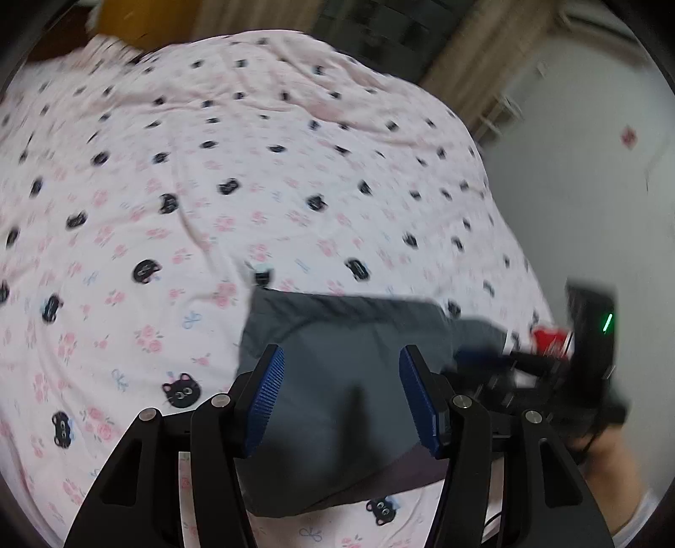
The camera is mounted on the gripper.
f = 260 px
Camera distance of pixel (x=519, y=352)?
8.6in

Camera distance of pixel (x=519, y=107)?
47.7in

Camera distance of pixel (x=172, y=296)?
8.1in

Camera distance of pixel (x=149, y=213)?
9.6in

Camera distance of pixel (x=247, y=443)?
2.5in

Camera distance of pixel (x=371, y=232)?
14.5in

